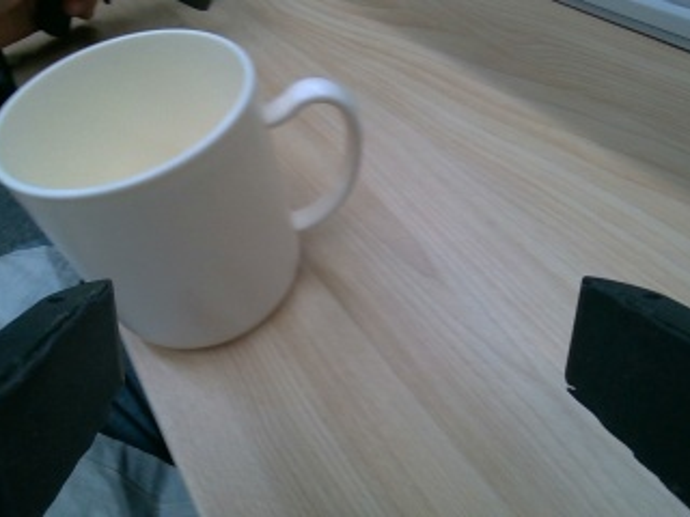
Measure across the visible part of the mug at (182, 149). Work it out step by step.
Physical size ≈ 11.6 cm
Opposite edges: (93, 45), (294, 279)
Size in pixels = √((294 − 93)² + (279 − 45)²) = 308 px
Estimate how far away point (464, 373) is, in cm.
16.5
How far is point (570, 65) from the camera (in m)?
0.256
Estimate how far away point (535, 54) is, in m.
0.266
